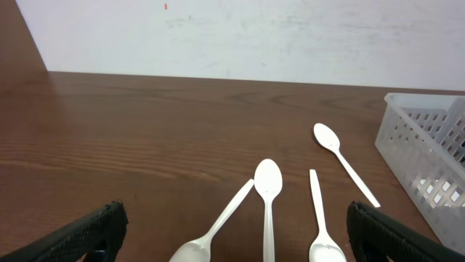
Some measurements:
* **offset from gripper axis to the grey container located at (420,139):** Right by 0.222 meters, down by 0.059 meters.
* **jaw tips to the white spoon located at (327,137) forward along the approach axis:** 0.279 meters.
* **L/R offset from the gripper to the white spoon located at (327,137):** Right by 0.156 meters.
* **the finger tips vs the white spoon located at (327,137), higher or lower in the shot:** Lower.
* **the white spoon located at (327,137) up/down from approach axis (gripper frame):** Down by 0.111 meters.
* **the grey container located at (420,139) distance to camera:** 0.278 meters.
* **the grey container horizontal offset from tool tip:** Right by 0.222 meters.
